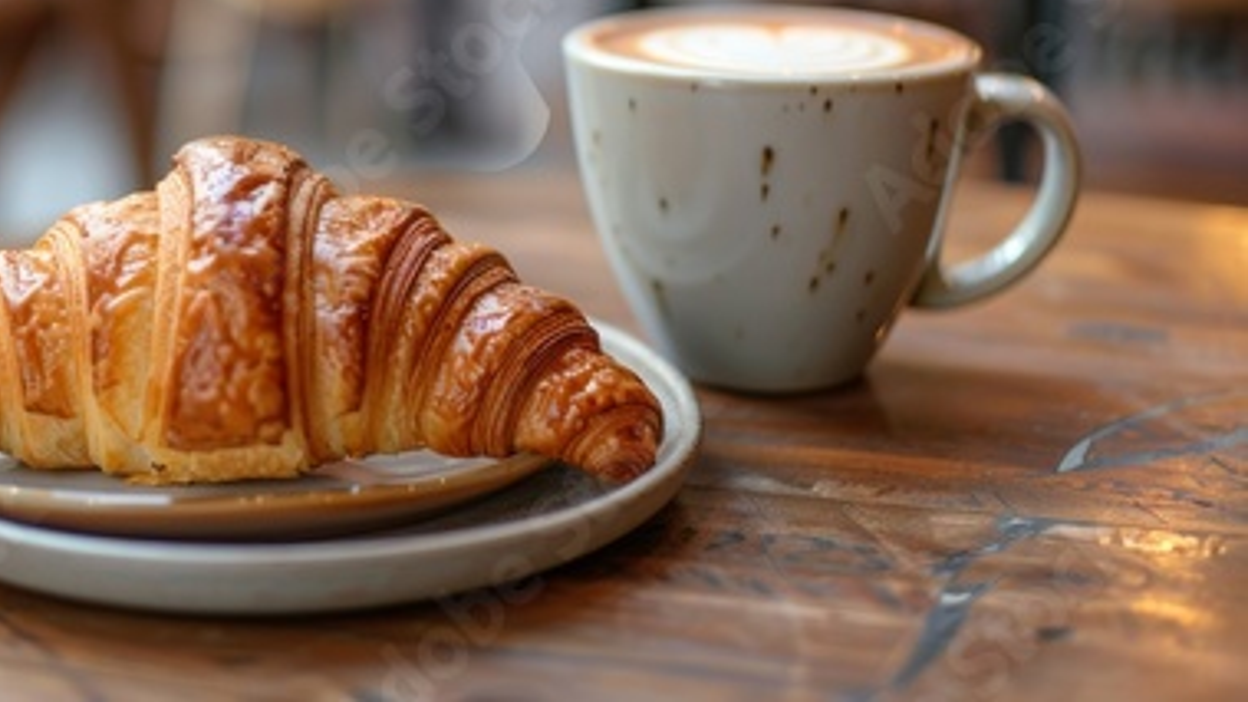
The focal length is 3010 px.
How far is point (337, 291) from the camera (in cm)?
61.3
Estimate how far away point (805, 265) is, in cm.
68.6
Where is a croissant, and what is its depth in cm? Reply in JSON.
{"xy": [225, 344], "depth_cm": 59.8}
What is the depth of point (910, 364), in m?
0.726
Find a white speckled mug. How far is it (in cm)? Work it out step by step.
Location: (795, 179)
Endpoints: (584, 166), (1071, 199)
Size in the image = √((1071 - 584)² + (199 - 166)²) = 488 px
Physical size ≈ 11.2 cm
Distance = focal length · physical size / size in the image = 3010 · 11.2 / 488 = 69.1 cm
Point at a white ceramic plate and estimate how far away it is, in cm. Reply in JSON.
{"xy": [314, 565], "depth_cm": 57.0}
